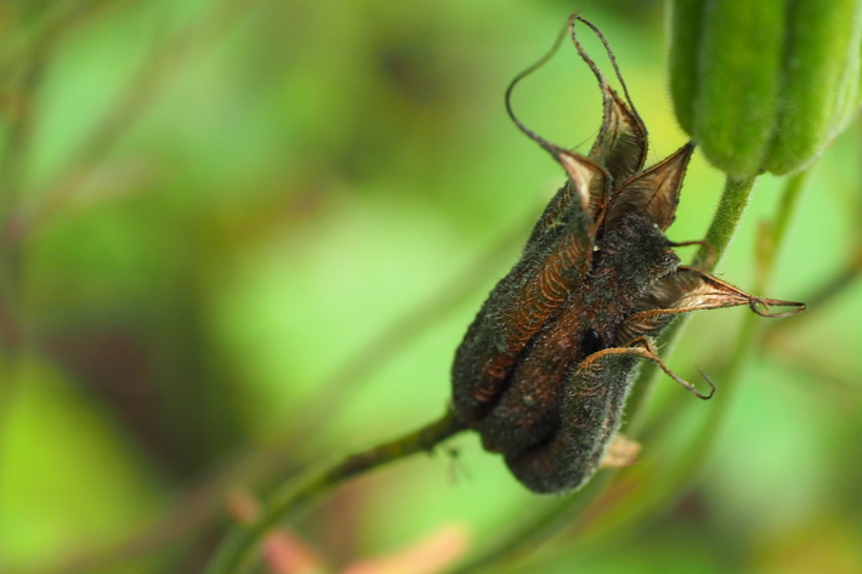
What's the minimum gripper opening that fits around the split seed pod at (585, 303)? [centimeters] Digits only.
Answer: 1.3
